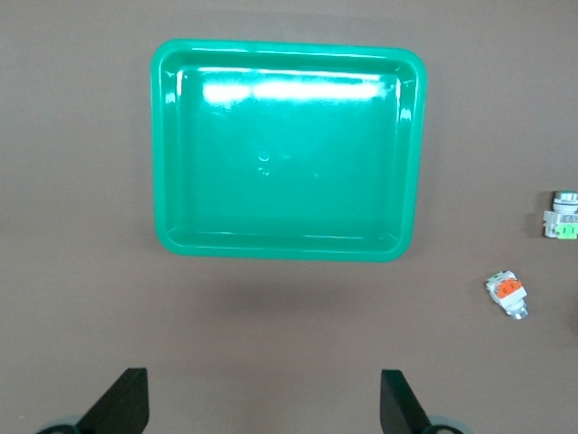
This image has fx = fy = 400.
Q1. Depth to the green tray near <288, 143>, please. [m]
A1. 0.513

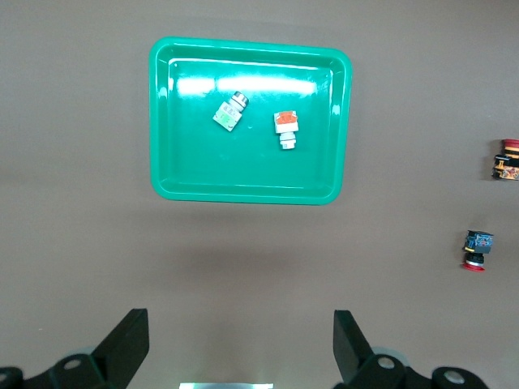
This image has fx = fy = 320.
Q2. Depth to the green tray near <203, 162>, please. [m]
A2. 0.562

